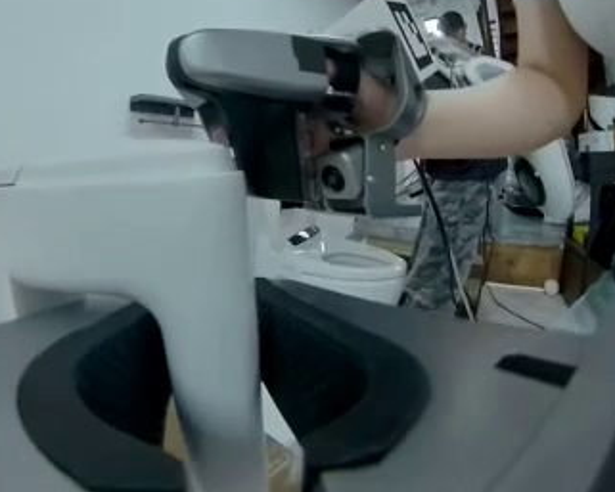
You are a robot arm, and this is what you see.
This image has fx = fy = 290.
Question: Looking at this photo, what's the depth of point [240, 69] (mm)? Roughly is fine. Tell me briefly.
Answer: Maybe 95 mm.

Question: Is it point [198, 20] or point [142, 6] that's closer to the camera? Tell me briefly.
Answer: That's point [142, 6].

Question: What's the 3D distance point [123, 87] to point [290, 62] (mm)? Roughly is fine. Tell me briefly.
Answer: Roughly 825 mm.

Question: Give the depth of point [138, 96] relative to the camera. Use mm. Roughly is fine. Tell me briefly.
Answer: Point [138, 96] sits about 644 mm away.

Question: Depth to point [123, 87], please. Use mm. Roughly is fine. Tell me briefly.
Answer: The depth is 629 mm.

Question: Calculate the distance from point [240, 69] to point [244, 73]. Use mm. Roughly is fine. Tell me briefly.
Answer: 2 mm or so.

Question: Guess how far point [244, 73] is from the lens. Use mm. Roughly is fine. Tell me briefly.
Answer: Maybe 96 mm.

